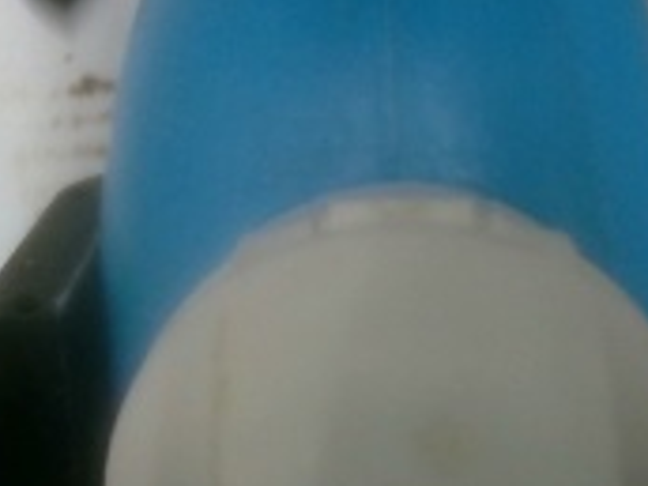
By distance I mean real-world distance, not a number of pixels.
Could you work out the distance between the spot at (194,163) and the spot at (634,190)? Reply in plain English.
As the crow flies, the spot at (194,163) to the spot at (634,190) is 39 mm.

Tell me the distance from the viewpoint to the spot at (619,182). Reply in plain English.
The range from the camera to the spot at (619,182) is 73 mm.

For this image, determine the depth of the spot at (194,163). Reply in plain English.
The camera is separated from the spot at (194,163) by 72 mm.

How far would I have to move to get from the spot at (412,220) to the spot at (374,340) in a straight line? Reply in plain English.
The segment joining the spot at (412,220) and the spot at (374,340) has a length of 11 mm.

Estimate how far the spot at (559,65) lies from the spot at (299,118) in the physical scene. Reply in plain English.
The 3D distance between the spot at (299,118) and the spot at (559,65) comes to 24 mm.

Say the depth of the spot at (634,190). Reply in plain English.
From the viewpoint of this photo, the spot at (634,190) is 74 mm away.

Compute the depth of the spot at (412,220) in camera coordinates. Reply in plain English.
The estimated depth of the spot at (412,220) from the camera is 64 mm.

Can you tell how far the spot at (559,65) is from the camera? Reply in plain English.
The camera sees the spot at (559,65) at a depth of 74 mm.

